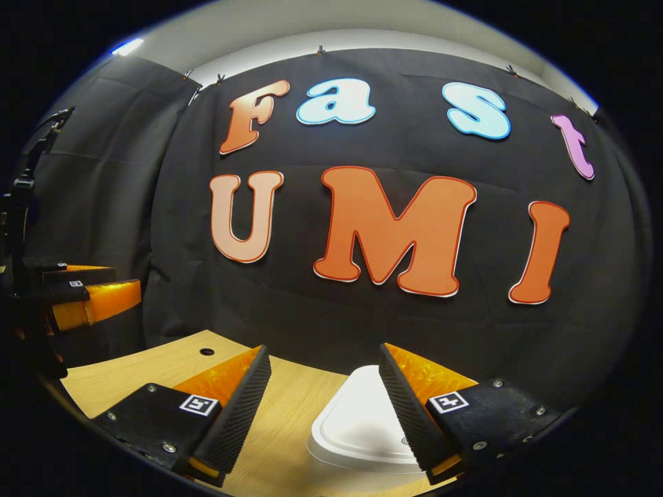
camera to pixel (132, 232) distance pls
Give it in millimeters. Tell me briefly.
The estimated depth of pixel (132, 232) from the camera is 591mm.
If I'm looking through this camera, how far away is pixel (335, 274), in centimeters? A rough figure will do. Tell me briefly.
Seen from the camera, pixel (335, 274) lies at a depth of 52cm.
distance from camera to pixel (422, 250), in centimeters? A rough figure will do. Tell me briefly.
The estimated depth of pixel (422, 250) from the camera is 45cm.
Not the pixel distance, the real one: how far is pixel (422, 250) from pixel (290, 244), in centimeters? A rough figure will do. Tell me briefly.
A straight line from pixel (422, 250) to pixel (290, 244) would be 31cm long.
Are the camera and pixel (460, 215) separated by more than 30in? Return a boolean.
False
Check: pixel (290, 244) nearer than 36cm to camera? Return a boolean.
False
